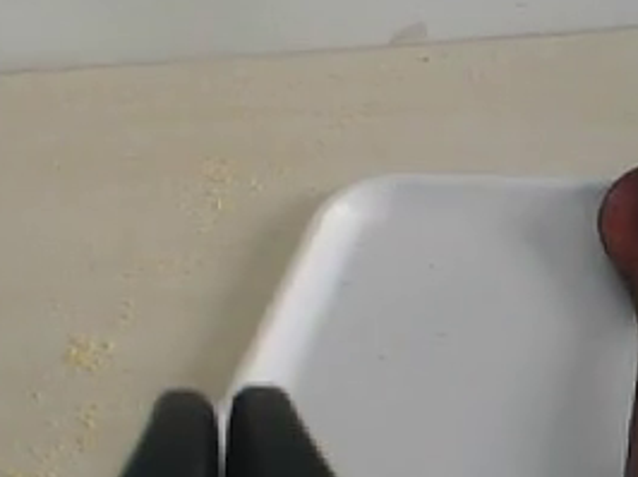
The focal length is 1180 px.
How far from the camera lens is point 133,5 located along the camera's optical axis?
64.1 cm

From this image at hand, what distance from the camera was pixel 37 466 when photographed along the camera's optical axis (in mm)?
445

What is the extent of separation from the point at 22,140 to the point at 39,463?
0.245m

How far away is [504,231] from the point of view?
48.1cm

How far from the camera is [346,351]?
1.480 feet

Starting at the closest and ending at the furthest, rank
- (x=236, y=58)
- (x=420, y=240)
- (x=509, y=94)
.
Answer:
(x=420, y=240) < (x=509, y=94) < (x=236, y=58)

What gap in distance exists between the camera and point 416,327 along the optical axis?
0.452 metres

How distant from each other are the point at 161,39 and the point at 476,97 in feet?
0.630

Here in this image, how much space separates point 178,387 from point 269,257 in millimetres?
75

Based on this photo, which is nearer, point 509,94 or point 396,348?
point 396,348

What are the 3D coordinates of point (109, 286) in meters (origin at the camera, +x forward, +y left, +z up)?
(0.519, 0.093, -0.021)

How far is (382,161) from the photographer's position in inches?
21.26

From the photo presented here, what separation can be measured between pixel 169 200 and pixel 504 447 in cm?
22.2

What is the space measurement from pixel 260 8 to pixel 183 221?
14.3cm

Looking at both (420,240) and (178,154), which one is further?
(178,154)

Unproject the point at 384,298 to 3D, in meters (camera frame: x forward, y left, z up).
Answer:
(0.468, -0.026, -0.023)

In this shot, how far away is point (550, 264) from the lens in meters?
0.460

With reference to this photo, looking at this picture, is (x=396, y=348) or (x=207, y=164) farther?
(x=207, y=164)

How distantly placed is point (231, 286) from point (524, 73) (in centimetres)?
18.0

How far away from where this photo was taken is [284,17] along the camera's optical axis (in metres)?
0.621

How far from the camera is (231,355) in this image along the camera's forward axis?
465mm

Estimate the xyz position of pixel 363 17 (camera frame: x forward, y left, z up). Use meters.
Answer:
(0.608, -0.023, 0.114)

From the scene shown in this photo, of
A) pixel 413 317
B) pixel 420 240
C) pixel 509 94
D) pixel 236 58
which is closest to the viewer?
pixel 413 317
